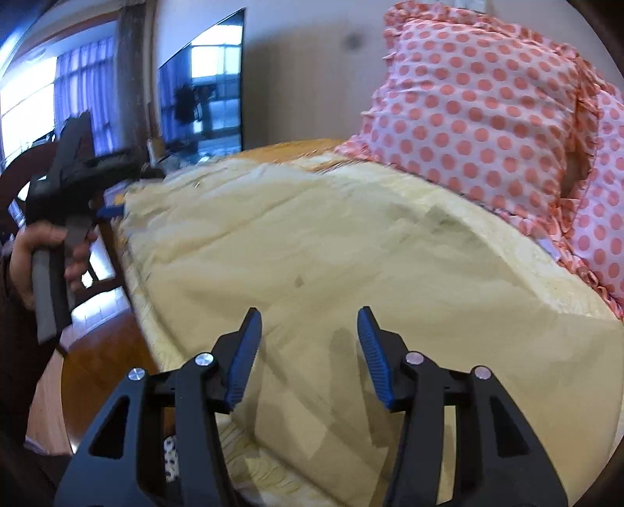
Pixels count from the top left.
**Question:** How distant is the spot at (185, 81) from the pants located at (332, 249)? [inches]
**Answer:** The distance is about 125.4 in.

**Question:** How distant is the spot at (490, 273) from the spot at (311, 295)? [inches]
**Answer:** The distance is about 6.6 in.

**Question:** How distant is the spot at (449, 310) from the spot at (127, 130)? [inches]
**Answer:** The distance is about 123.7 in.

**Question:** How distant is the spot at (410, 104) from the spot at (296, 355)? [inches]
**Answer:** The distance is about 18.4 in.

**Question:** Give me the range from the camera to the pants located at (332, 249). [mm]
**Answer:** 203 mm.

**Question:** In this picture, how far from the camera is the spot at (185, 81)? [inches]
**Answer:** The spot at (185, 81) sits about 79.7 in away.

